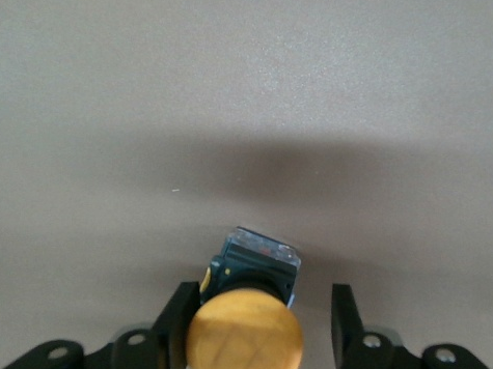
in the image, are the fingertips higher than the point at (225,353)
Yes
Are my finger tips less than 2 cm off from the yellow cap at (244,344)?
No
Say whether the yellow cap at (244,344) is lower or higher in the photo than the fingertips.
Lower
